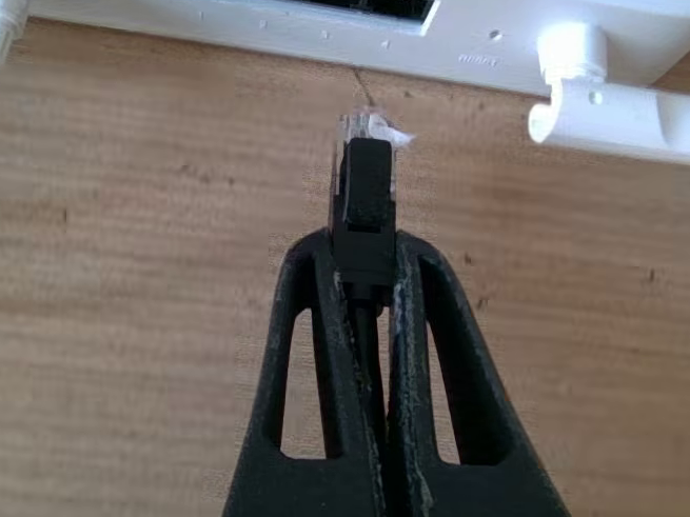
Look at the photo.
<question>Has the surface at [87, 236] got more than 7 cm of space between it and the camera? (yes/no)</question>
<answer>Yes.</answer>
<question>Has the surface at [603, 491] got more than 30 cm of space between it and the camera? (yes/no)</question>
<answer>No.</answer>
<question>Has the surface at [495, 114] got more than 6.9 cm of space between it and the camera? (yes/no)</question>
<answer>Yes.</answer>
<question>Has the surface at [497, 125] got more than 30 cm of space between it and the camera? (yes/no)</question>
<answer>No.</answer>
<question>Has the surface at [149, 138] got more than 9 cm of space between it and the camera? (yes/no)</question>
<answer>Yes.</answer>
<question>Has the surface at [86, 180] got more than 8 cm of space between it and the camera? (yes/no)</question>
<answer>Yes.</answer>
